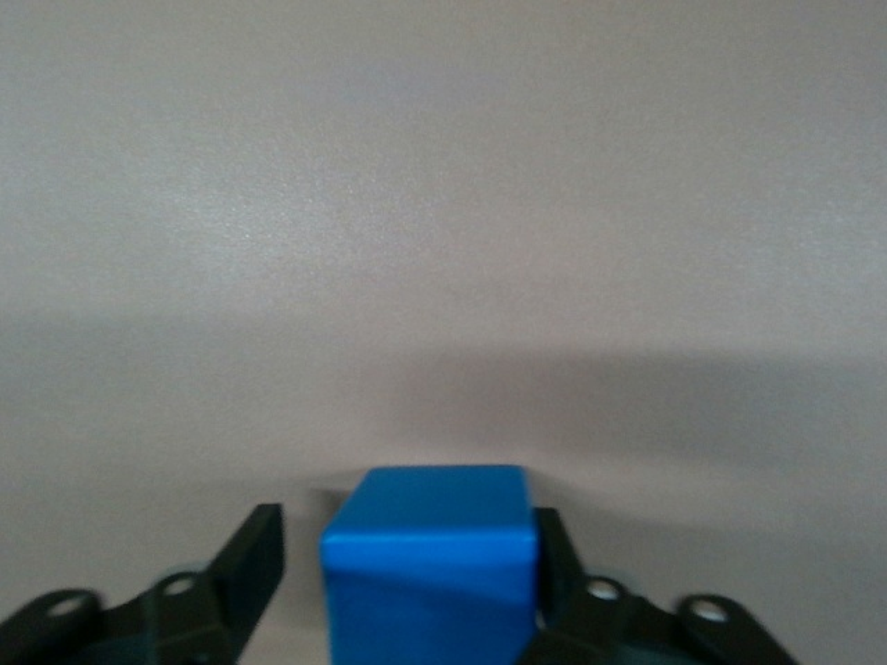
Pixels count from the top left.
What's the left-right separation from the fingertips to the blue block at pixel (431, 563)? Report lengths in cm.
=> right by 0.7
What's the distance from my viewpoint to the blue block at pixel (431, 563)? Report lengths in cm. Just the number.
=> 12.2
